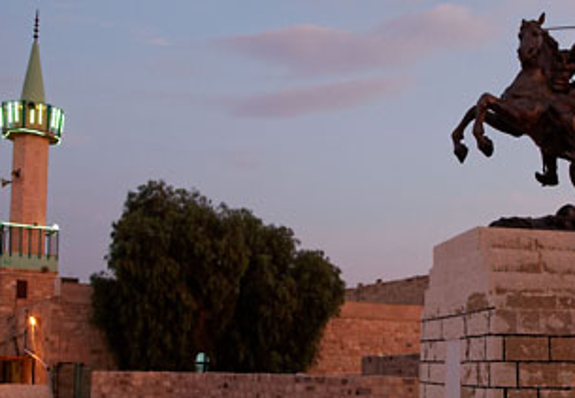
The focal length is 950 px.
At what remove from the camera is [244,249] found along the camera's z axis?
94.9 feet

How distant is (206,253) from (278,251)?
113 inches

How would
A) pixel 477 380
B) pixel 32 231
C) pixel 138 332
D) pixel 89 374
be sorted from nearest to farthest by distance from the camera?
1. pixel 477 380
2. pixel 89 374
3. pixel 138 332
4. pixel 32 231

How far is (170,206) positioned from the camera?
29.2 metres

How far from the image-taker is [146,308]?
27.8 m

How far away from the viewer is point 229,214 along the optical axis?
97.8 ft

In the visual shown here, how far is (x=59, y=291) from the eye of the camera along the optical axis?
29614mm

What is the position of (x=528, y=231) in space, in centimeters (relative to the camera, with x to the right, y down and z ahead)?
(176, 23, 688)

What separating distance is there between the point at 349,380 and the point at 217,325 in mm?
11688

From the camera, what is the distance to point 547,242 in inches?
271

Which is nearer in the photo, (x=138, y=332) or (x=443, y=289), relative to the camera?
(x=443, y=289)

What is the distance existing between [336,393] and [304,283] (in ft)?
40.8

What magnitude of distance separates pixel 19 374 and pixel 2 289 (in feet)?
22.2

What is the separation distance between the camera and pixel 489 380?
6.55m

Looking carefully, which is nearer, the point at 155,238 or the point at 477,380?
the point at 477,380

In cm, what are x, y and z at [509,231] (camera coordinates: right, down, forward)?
(162, 23, 687)

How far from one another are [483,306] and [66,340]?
2421 cm

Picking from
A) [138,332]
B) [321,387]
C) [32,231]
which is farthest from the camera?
[32,231]

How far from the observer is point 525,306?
21.6 ft

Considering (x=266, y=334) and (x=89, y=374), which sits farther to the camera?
(x=266, y=334)

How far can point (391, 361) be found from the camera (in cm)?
2215

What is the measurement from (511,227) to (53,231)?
94.6 feet

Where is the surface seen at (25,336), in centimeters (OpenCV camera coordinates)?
(-859, 453, 3172)
